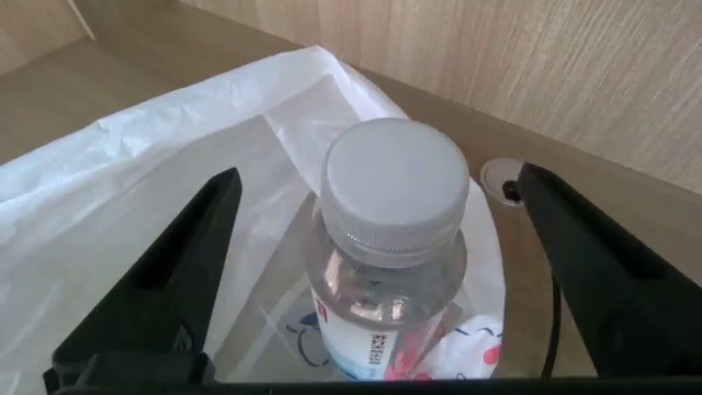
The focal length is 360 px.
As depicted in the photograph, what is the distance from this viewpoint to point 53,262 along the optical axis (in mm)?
285

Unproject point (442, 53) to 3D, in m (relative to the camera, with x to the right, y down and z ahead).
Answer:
(0.099, -0.151, 0.374)

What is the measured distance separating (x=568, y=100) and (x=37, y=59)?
0.623m

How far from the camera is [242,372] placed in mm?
231

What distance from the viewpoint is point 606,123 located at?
0.323 metres

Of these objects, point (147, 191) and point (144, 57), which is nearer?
point (147, 191)

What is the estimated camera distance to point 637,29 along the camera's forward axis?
266 mm

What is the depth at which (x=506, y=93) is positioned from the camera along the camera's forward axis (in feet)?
1.186

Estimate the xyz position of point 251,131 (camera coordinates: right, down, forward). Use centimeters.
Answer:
(-9.8, -6.6, 36.0)

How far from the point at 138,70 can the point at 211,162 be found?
221 mm

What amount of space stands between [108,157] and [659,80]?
15.54 inches

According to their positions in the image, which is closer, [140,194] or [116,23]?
[140,194]

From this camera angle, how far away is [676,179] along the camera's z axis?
32.0 cm

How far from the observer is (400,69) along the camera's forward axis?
0.418 metres

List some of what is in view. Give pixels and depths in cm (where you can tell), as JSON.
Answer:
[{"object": "bottle", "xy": [389, 241]}, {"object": "bag", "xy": [165, 198], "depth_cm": 31.8}]

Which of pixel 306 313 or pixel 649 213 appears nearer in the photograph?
pixel 306 313

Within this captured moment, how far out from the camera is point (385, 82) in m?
0.433

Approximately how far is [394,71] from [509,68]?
0.437 ft
